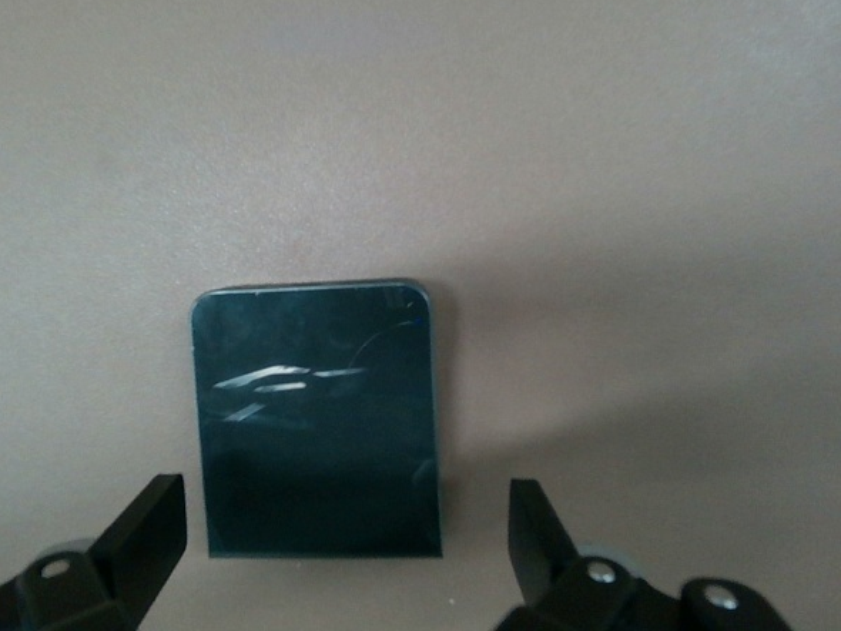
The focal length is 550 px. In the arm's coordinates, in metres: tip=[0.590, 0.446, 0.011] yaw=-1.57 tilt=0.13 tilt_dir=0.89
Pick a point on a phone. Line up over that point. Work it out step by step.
Phone: at (317, 418)
Going straight down, the gripper lands at: (354, 487)
Offset right in the image ≈ -0.011 m
Offset up in the image ≈ 0.021 m
Image right, in the arm's axes = (cos(yaw), sin(yaw)) = (cos(-1.57), sin(-1.57)) = (0.001, -1.000)
Image up, in the arm's axes = (-sin(yaw), cos(yaw)) = (1.000, 0.001)
Move = offset right · image right + offset up · image up = -0.011 · (0.001, -1.000) + 0.021 · (1.000, 0.001) = (0.021, 0.011) m
Target = tip + move = (0.590, 0.446) + (0.021, 0.011) = (0.611, 0.457) m
Length of the move = √(0.021² + 0.011²) = 0.024 m
Already lined up (within 0.02 m)? 0.024 ≥ 0.02, so no
